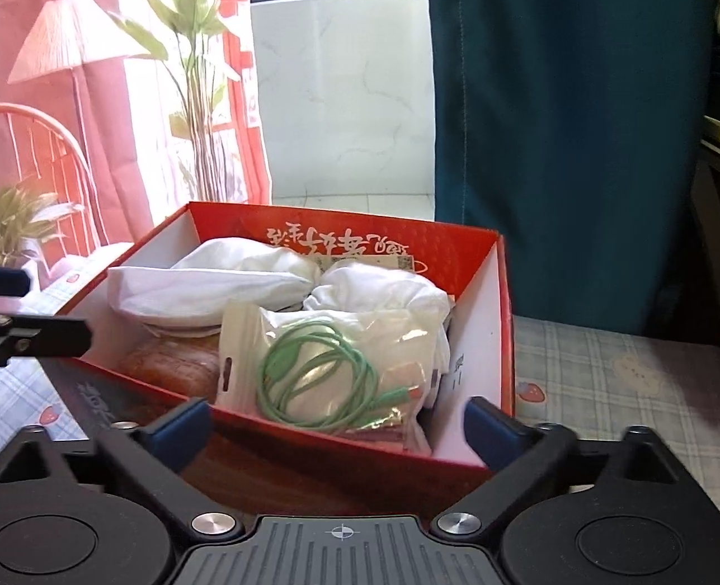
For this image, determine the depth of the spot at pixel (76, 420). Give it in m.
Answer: I'd estimate 0.262 meters.
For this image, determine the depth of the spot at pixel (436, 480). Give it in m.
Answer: I'd estimate 0.168 meters.
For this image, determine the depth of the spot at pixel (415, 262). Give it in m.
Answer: I'd estimate 0.363 meters.
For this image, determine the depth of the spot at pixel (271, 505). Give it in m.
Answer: I'd estimate 0.231 meters.
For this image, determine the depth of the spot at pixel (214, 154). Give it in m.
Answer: I'd estimate 0.834 meters.
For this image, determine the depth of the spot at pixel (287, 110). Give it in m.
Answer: I'd estimate 1.834 meters.
